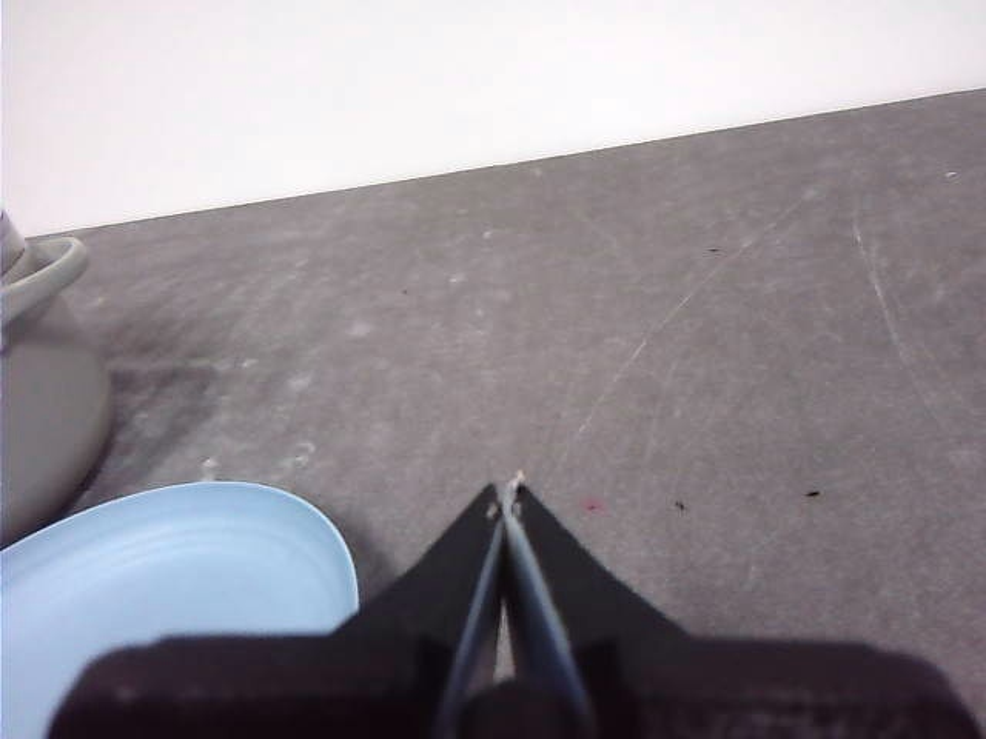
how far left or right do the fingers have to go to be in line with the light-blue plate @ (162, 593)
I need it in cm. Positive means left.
14.4
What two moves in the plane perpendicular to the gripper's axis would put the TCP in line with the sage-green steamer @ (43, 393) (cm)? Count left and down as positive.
21.8, 5.9
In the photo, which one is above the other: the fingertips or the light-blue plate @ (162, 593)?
the fingertips
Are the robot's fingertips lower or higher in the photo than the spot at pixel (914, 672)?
higher
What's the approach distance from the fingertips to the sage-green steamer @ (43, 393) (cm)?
18.9
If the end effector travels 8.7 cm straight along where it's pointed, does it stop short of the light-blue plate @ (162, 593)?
yes
